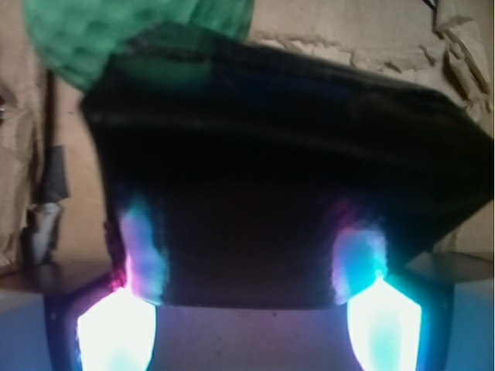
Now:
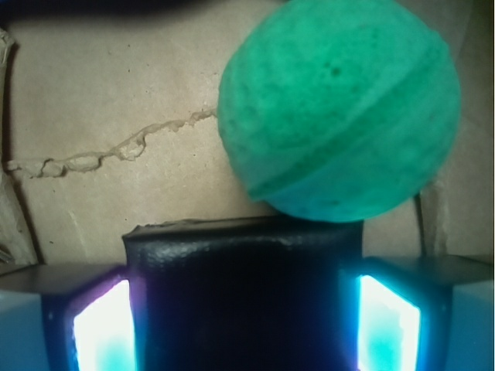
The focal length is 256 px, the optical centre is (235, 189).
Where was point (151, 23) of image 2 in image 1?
out of view
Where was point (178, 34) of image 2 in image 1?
out of view
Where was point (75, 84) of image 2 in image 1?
out of view
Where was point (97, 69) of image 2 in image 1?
out of view
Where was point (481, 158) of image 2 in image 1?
out of view
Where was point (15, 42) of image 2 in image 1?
out of view
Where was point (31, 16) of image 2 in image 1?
out of view
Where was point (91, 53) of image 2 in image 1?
out of view
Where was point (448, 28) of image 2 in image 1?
out of view
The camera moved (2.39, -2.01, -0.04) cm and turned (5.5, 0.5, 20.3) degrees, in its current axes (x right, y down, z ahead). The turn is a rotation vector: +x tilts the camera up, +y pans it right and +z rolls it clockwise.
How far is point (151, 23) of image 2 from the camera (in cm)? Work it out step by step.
Same point in image 1: out of view, so can't triangulate
Depth by eye ~ 6.8 cm
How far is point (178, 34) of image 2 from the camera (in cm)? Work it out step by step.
Same point in image 1: out of view, so can't triangulate
Depth by eye ~ 6.8 cm
